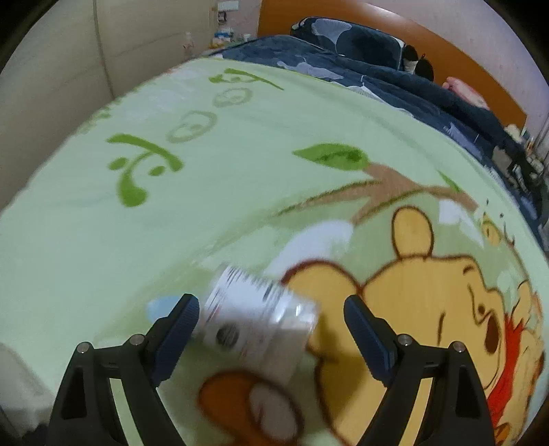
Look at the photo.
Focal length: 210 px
depth of the point at (160, 341) (cm) = 7.2
the point at (382, 283) z-depth (cm) = 17.2
range to the point at (131, 140) (cm) = 25.4
the point at (163, 389) camera depth (cm) = 11.9
camera-to-point at (242, 73) distance (cm) = 41.5
the point at (188, 278)/the point at (402, 171) closer to camera = point at (188, 278)
